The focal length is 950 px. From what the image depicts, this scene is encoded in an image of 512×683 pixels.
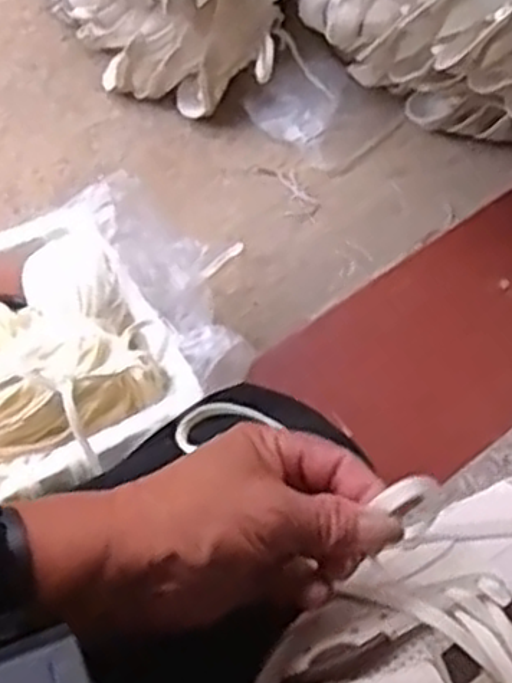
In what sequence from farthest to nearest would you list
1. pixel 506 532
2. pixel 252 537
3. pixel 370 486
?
pixel 506 532, pixel 370 486, pixel 252 537

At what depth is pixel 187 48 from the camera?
43.88 inches

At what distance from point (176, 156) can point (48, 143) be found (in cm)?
15.8

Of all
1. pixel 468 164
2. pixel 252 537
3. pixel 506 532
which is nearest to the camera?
pixel 252 537

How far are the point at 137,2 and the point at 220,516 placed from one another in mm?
860

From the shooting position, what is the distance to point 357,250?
1060 millimetres

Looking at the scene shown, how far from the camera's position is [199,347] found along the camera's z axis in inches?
30.22

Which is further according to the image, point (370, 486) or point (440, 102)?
point (440, 102)

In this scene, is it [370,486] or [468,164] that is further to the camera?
[468,164]

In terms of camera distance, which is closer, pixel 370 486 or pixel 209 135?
pixel 370 486

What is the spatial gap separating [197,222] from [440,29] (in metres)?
0.342

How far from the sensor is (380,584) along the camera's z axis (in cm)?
44.0

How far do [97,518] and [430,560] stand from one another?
17.2cm

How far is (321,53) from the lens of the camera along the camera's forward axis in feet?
3.822

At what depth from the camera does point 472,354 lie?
1010 mm

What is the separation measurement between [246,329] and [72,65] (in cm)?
45.2

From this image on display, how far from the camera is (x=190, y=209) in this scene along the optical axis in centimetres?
111.7

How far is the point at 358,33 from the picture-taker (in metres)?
1.045

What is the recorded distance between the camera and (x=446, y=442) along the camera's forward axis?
962 mm

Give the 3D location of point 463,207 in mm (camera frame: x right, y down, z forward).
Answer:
(239, -154, 1100)

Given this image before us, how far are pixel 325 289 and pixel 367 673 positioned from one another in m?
0.655

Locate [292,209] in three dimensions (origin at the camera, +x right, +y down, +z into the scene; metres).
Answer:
(0.042, -0.153, 1.104)

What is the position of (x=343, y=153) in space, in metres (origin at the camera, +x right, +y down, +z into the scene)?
(0.103, -0.223, 1.133)
